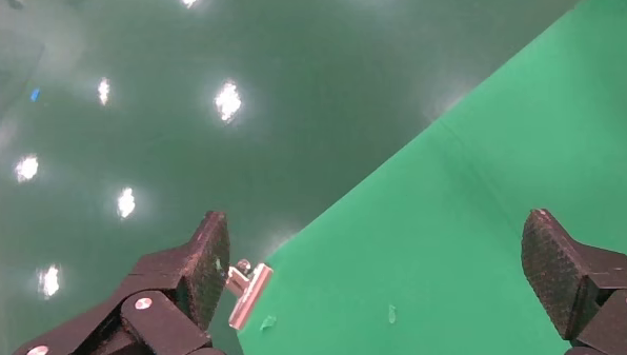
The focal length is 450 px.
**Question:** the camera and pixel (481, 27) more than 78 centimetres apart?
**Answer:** No

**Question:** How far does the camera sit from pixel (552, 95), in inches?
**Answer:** 12.1 inches.

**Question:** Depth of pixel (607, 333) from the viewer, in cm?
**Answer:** Looks like 8.8 centimetres.

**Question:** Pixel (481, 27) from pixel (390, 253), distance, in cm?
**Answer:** Just about 19.6 centimetres.

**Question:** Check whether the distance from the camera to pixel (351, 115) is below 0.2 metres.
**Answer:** No

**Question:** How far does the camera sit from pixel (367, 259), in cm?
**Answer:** About 34.6 centimetres.

